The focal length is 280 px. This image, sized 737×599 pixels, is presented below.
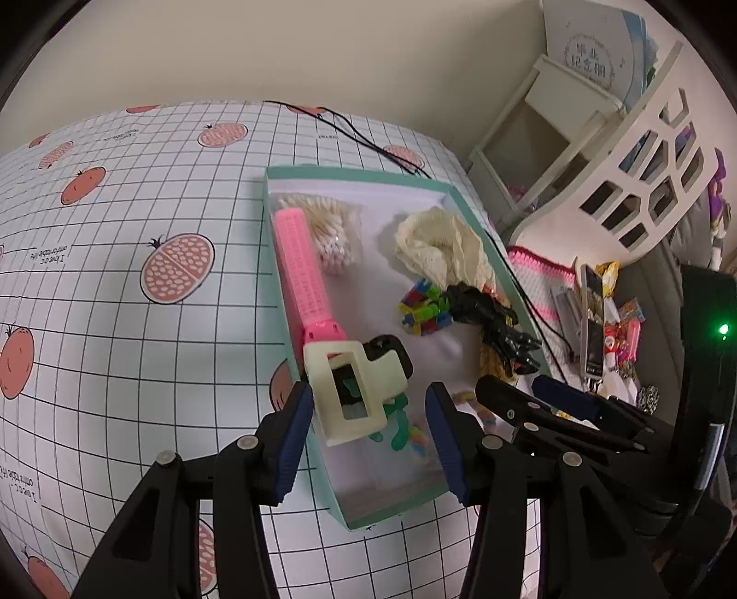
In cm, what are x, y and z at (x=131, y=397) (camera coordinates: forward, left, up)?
(13.6, 16.0, -5.5)

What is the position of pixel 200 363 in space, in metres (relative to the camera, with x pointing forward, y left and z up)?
(0.167, 0.113, -0.032)

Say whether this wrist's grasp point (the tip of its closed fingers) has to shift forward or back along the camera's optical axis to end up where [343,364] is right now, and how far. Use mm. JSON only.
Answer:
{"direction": "forward", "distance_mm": 22}

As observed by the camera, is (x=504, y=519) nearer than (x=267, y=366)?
Yes

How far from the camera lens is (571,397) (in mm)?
156

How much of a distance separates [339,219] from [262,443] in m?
0.184

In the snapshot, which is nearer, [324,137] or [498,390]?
[498,390]

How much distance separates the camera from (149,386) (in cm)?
14.6

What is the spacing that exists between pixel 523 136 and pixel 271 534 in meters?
0.755

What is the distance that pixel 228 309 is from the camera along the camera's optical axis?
191mm

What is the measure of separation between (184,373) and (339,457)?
0.119 metres

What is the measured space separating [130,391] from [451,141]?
2.152 feet

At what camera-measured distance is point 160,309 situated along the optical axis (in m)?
0.170

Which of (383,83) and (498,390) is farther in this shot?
(383,83)

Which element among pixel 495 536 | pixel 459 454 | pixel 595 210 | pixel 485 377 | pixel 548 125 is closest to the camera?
pixel 495 536

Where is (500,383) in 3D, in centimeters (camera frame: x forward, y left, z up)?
(14.9, -7.8, -3.9)

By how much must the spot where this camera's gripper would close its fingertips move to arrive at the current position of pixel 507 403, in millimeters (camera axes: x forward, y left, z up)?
(5, -76, -12)

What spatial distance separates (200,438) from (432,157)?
18.91 inches

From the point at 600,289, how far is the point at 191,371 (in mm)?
524

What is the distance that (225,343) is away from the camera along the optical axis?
0.180 m

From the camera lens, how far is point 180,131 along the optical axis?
25.5 cm

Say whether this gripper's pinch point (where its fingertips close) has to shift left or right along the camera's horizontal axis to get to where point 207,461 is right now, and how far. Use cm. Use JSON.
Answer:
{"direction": "left", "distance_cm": 5.0}

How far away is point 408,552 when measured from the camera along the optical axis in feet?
0.500

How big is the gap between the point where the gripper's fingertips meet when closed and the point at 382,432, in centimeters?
7.5

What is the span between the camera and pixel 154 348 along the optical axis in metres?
0.157

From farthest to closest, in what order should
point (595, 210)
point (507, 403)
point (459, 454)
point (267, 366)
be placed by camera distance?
point (595, 210)
point (267, 366)
point (507, 403)
point (459, 454)

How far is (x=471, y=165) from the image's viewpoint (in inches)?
20.75
